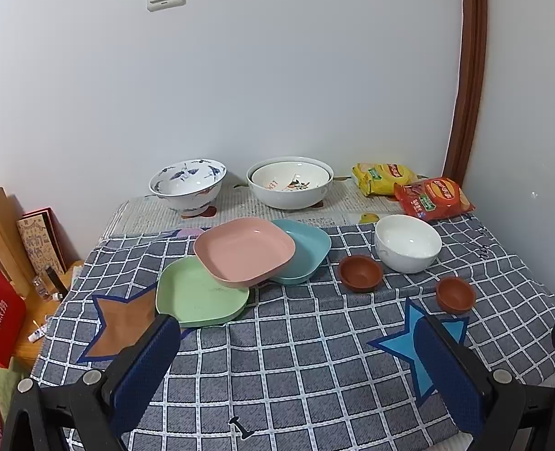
Comparing how far the surface at (x=279, y=224) and the large white bowl at (x=289, y=181) are from the camera, the farther is the large white bowl at (x=289, y=181).
The surface at (x=502, y=49) has a depth from the camera of 45 centimeters.
The estimated depth of the table at (x=303, y=376) from the camera is 31 centimeters.
As far as I can tell, the pink plate at (x=244, y=250) is 46 centimeters from the camera.
The distance from the camera to the blue-patterned bowl at (x=188, y=184) is 67 centimeters.
The surface at (x=377, y=443) appears at a camera distance of 22 centimeters.
From the viewpoint of this photo, the green plate at (x=200, y=293) is 42 centimeters away.
